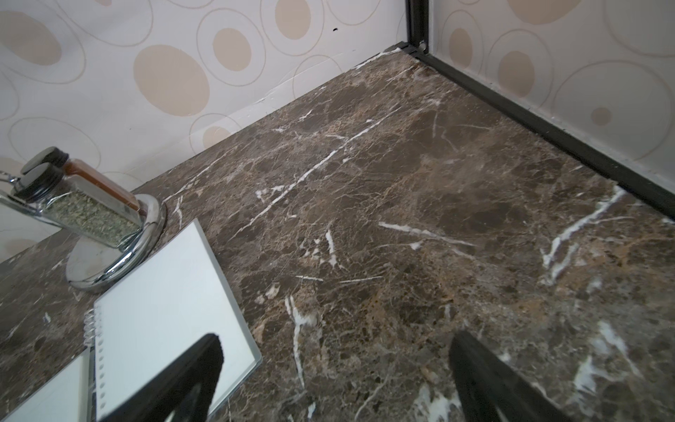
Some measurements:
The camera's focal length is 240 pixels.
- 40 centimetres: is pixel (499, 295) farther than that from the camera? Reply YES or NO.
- NO
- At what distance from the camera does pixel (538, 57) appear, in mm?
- 280 millimetres
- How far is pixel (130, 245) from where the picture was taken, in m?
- 0.314 metres
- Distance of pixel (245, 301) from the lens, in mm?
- 238 millimetres
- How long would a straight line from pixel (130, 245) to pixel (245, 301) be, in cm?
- 20.2 centimetres
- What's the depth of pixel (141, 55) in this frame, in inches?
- 14.0 inches
